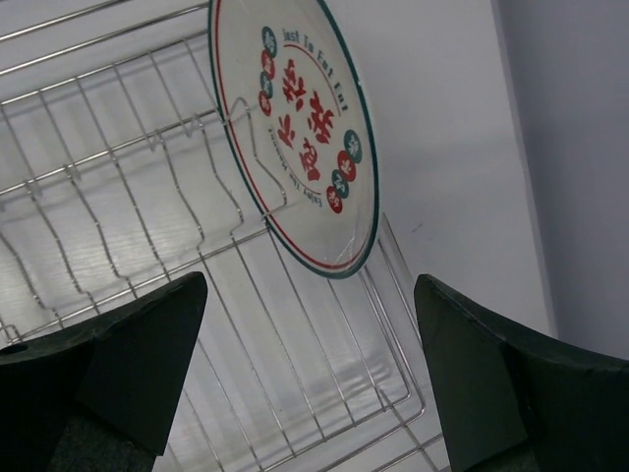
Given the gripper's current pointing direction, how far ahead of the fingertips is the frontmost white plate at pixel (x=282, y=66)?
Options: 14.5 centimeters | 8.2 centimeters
14.5 centimeters
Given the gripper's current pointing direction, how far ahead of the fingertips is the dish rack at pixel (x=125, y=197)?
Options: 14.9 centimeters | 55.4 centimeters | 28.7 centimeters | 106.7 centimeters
14.9 centimeters
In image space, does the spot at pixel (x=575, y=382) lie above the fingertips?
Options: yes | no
no
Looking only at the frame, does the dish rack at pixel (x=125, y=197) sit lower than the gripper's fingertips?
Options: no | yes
no
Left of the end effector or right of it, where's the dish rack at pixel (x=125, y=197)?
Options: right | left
left
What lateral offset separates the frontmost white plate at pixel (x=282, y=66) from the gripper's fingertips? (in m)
left by 0.020 meters
